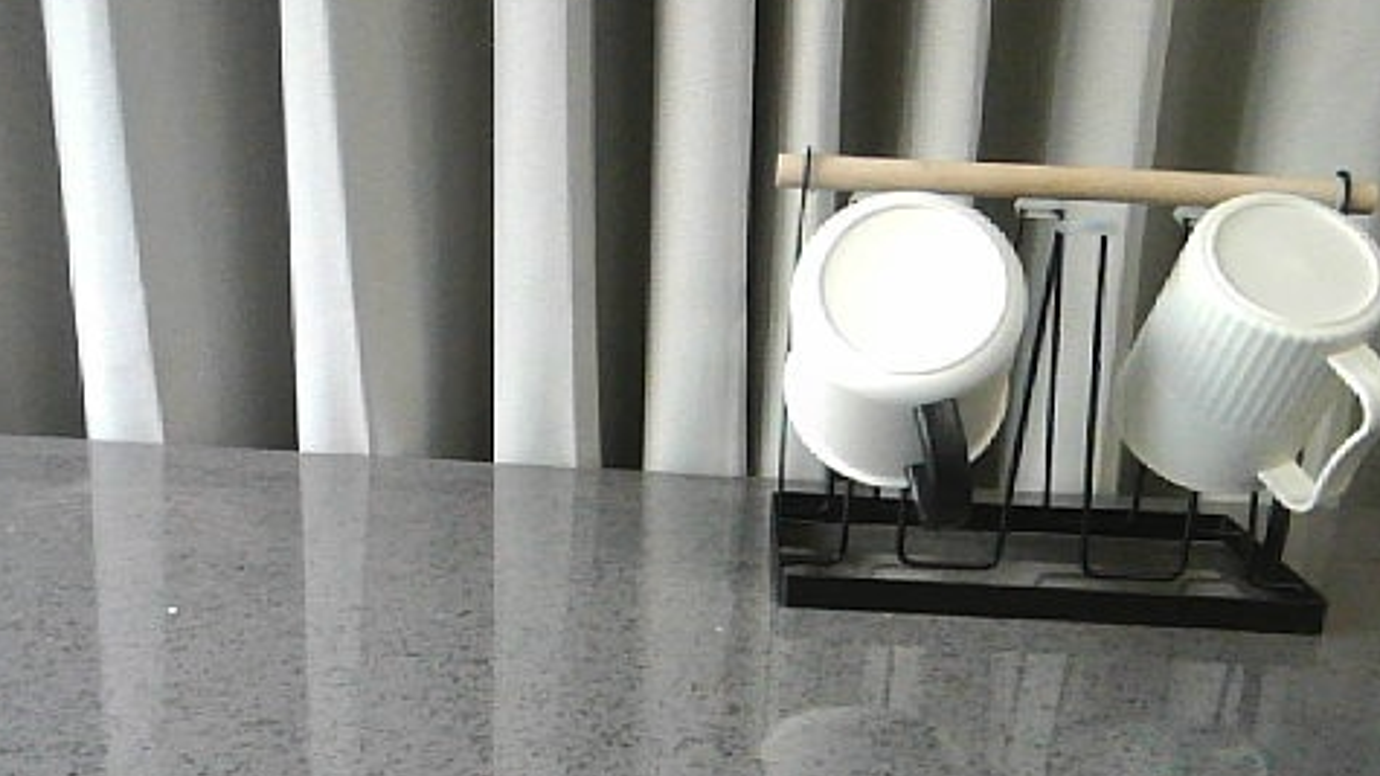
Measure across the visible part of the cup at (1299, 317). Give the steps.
Actual size: about 11.4 cm
Opposite edges: (1208, 493), (1349, 222)
Size in pixels = sqrt((1349 - 1208)^2 + (493 - 222)^2) = 305 px
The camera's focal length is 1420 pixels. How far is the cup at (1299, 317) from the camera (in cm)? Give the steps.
Distance from the camera = focal length * actual size / size in pixels = 1420 * 11.4 / 305 = 53.1 cm
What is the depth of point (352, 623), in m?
0.534
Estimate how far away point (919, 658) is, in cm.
53.2
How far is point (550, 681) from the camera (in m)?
0.494
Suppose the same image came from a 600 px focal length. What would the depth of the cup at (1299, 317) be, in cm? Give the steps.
Distance from the camera = focal length * actual size / size in pixels = 600 * 11.4 / 305 = 22.4 cm
